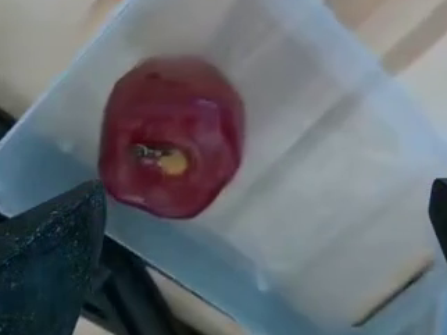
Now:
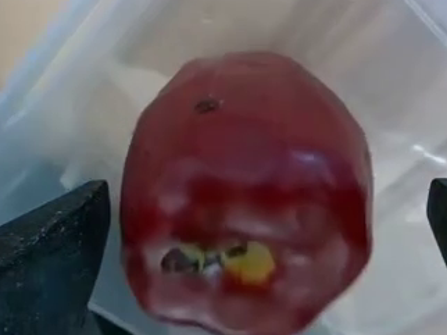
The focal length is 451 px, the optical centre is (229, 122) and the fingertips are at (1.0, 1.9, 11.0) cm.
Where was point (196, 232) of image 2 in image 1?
[145, 139]
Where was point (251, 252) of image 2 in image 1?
[174, 155]
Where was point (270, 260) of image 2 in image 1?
[184, 162]
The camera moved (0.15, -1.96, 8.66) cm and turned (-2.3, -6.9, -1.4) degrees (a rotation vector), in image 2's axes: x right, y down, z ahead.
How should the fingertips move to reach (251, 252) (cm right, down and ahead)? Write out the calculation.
Match in image 1: (174, 155)
Lens distortion: small
With the camera's turn undone = (174, 155) rotated by (2.3, 6.9, 1.4) degrees = (228, 136)
Disparity in y = 136 - 252 = -116 px
Pixels from centre = 136 - 122 = 14 px
Depth = (focal length × move down - pixels from centre × move ahead) / disparity = (451 × (-1.96) - 14 × 8.66) / (-116) = (-883.96 - 121.24) / (-116) = -1005.2 / (-116) = 8.7 cm
Right of the camera = (x - centre x) × depth / focal length = (251 - 229) × 8.7 / 451 = 0.4 cm
Down from the camera = (y - centre y) × depth / focal length = (252 - 122) × 8.7 / 451 = 2.5 cm
From the fingertips = (right, down, depth) - fingertips = (0.4, 2.5, 8.7) - (1.0, 1.9, 11.0) = (-0.6, 0.6, -2.3) cm
Between the fingers? yes
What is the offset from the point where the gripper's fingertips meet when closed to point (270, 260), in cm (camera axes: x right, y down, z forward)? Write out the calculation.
Match in image 1: (184, 162)
Lens distortion: small
With the camera's turn undone = (184, 162) rotated by (2.3, 6.9, 1.4) degrees = (238, 143)
Disparity in y = 143 - 260 = -117 px
Pixels from centre = 143 - 122 = 21 px
Depth = (focal length × move down - pixels from centre × move ahead) / disparity = (451 × (-1.96) - 21 × 8.66) / (-117) = (-883.96 - 181.86) / (-117) = -1065.82 / (-117) = 9.1 cm
Right of the camera = (x - centre x) × depth / focal length = (270 - 229) × 9.1 / 451 = 0.8 cm
Down from the camera = (y - centre y) × depth / focal length = (260 - 122) × 9.1 / 451 = 2.8 cm
From the fingertips = (right, down, depth) - fingertips = (0.8, 2.8, 9.1) - (1.0, 1.9, 11.0) = (-0.2, 0.9, -1.9) cm
Between the fingers? yes
